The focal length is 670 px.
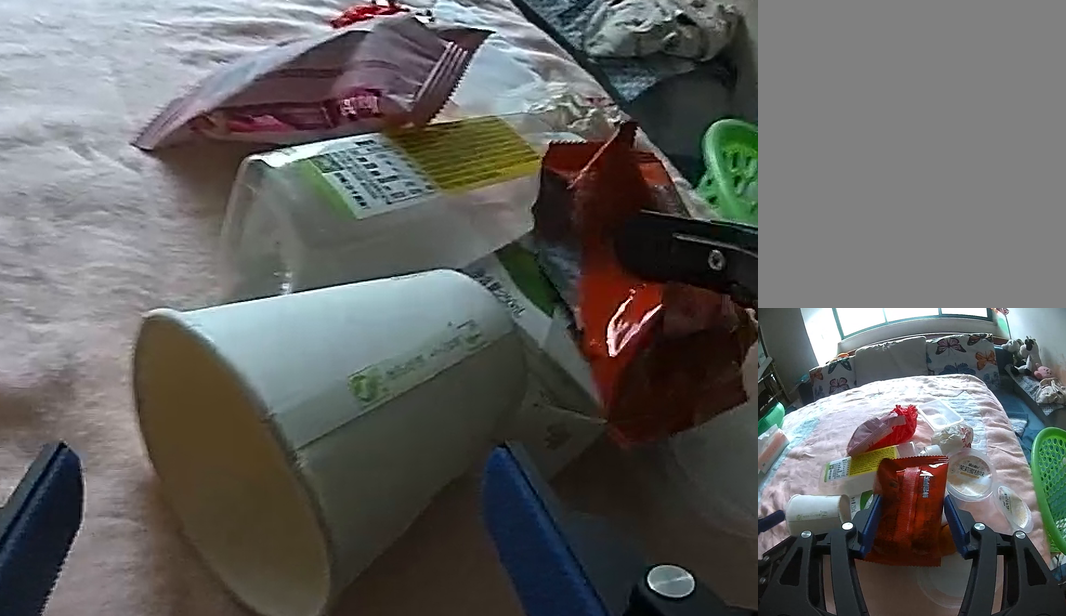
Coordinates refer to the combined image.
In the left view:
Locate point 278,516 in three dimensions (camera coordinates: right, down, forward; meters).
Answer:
(-0.020, 0.043, 0.132)

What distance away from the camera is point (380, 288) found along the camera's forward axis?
16.2 centimetres

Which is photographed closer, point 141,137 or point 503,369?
point 503,369

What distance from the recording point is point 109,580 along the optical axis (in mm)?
142

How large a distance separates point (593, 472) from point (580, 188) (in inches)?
3.67

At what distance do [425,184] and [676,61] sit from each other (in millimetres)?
998

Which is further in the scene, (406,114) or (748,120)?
(748,120)

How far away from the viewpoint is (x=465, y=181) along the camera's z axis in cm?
20.4

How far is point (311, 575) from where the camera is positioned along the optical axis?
128 millimetres

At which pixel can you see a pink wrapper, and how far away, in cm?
(322, 84), 22.3 cm

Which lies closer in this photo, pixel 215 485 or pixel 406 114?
pixel 215 485

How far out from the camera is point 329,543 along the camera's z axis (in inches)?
4.57

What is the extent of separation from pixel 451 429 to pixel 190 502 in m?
0.066

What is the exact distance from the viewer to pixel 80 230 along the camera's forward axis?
0.210m

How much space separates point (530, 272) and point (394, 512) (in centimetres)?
9.8

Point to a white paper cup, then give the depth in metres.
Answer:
(334, 399), 0.126 metres

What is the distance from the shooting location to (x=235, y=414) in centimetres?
12.7

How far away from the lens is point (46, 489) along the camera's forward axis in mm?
91

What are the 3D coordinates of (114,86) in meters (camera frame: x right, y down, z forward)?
(-0.116, -0.099, 0.269)
